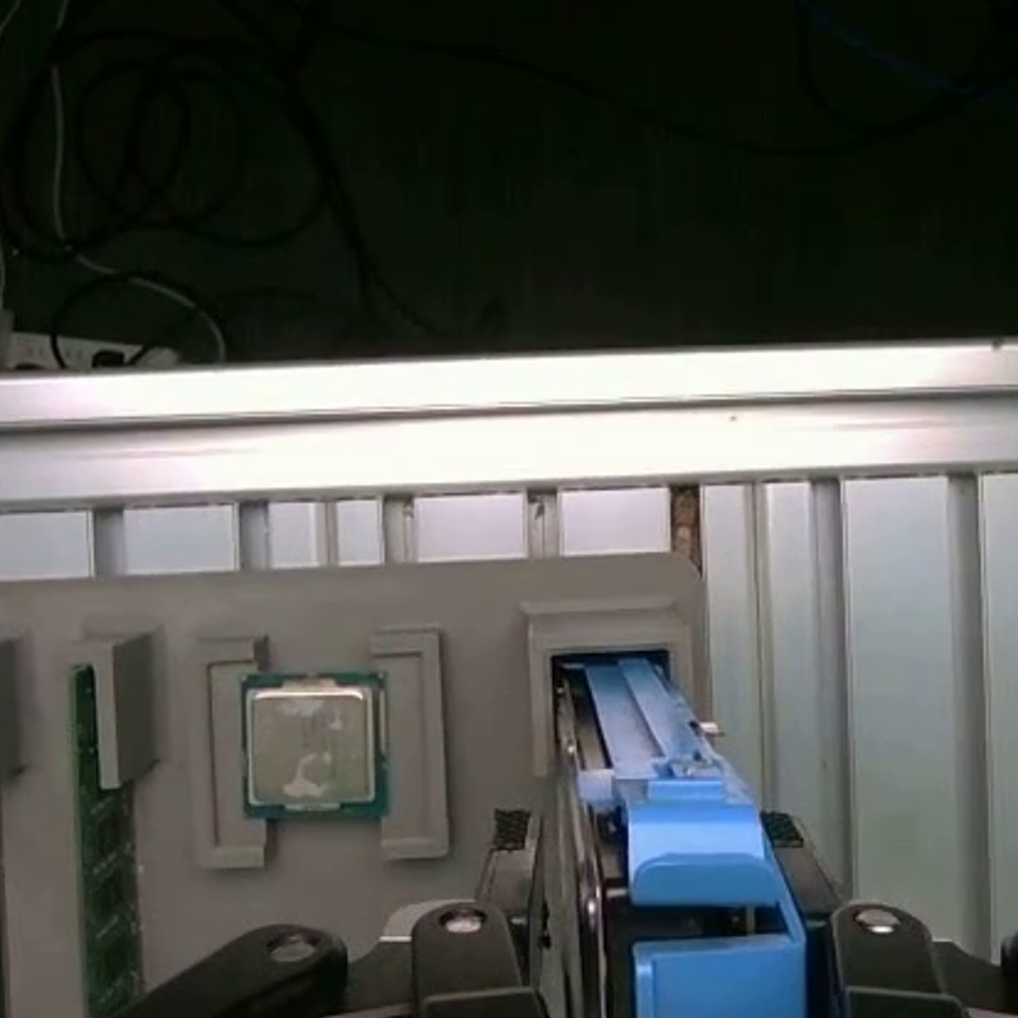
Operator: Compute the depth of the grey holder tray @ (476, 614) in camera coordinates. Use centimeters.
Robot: Approximately 26.2 cm
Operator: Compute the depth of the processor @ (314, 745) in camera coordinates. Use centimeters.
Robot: Approximately 24.8 cm
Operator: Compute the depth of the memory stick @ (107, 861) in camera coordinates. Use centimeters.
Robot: Approximately 24.1 cm
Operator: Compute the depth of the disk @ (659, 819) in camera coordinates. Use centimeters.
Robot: Approximately 12.1 cm
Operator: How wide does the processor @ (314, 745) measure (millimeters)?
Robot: Approximately 36 mm
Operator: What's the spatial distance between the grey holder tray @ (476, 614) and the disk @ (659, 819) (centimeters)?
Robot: Approximately 14.6 cm
